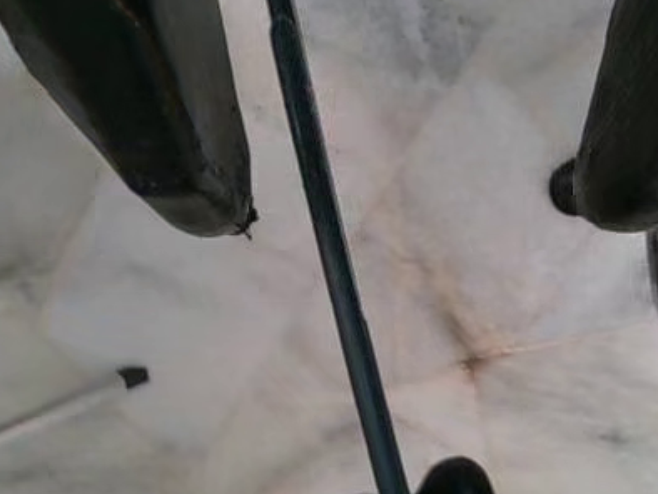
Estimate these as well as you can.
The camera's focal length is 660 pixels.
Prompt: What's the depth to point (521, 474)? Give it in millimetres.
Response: 856

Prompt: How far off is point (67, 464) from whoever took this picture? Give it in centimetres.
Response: 96.5

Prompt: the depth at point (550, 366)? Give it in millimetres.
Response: 797

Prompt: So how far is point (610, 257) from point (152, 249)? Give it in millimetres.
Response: 540

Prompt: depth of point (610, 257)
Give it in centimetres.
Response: 74.2

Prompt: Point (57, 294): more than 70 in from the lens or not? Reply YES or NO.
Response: NO.

